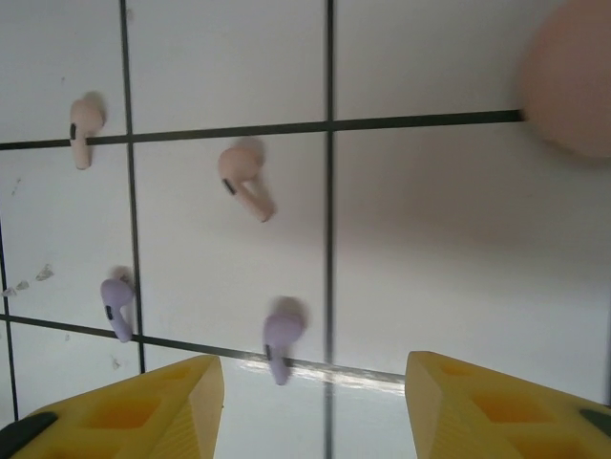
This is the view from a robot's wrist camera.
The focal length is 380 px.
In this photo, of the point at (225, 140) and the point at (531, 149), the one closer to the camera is the point at (531, 149).
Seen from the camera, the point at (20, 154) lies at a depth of 8.1 inches.
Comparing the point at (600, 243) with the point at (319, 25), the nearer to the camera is the point at (600, 243).
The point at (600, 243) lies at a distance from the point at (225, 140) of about 5.7 inches.
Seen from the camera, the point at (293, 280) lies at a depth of 6.3 inches.
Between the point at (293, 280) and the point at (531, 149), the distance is 4.0 inches.
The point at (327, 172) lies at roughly 5.9 inches from the camera.
